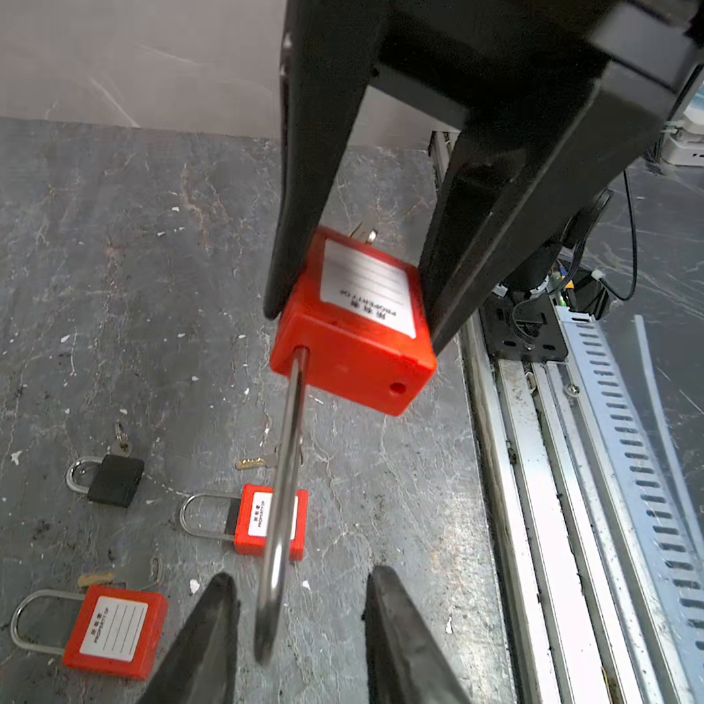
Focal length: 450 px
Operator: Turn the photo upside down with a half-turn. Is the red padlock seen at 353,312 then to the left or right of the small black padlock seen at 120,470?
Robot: left
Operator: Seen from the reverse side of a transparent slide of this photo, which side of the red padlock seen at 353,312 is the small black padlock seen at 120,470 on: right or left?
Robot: right
